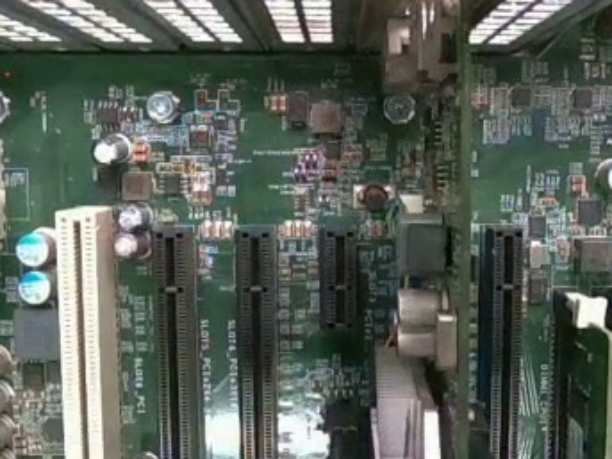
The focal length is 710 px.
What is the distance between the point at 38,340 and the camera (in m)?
0.180

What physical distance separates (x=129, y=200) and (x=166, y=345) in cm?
3.8

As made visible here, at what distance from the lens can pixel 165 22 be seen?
137 mm

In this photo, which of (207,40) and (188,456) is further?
(188,456)

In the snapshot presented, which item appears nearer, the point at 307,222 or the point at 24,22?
the point at 24,22

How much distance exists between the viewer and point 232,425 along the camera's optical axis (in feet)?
0.603

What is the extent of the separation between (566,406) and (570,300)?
0.030 meters

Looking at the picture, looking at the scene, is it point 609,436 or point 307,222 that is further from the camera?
point 307,222

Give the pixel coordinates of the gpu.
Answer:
(429, 367)

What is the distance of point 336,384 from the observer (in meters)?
0.182

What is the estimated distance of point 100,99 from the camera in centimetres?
17.8

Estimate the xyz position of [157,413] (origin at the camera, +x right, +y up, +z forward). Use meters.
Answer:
(-0.037, -0.047, 0.183)

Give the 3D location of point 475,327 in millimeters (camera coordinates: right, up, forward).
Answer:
(43, -25, 176)

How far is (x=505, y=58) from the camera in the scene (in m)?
0.172

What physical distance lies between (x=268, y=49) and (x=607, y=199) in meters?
0.093

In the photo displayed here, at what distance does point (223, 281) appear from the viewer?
0.592 ft

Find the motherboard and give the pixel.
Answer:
[263, 161]

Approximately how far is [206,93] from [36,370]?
0.271ft

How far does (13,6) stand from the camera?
124mm
